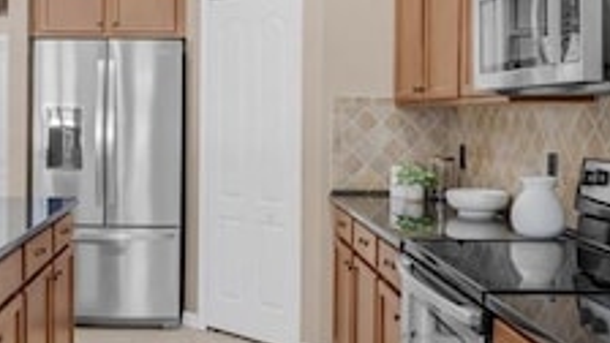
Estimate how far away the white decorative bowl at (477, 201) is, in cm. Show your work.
Endpoints: (444, 198), (510, 198)
Actual span ≈ 27.2 cm
Span in the image = 510 − 444 = 66 px
Focal length ≈ 740 px
Distance = focal length × actual span ÷ span in the image = 740 × 27.2 ÷ 66 = 305.0 cm
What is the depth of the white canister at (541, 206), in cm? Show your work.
Endpoints: (540, 175), (539, 239)
Actual span ≈ 21.8 cm
Span in the image = √((540 − 539)² + (239 − 175)²) = 64 px
Distance = focal length × actual span ÷ span in the image = 740 × 21.8 ÷ 64 = 252.1 cm
